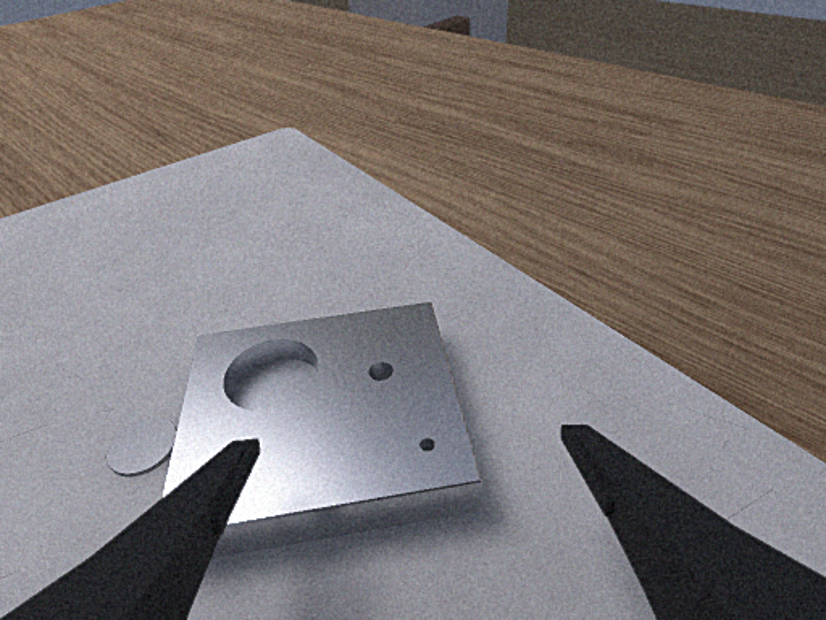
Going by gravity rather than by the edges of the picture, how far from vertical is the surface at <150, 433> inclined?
around 90 deg
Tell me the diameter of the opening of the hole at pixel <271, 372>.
around 33 millimeters
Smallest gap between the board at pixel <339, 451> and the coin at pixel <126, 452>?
around 7 millimeters
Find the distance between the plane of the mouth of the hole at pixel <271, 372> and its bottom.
around 11 millimeters
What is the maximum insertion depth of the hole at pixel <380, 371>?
around 7 millimeters
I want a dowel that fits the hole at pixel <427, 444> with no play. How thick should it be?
around 5 millimeters
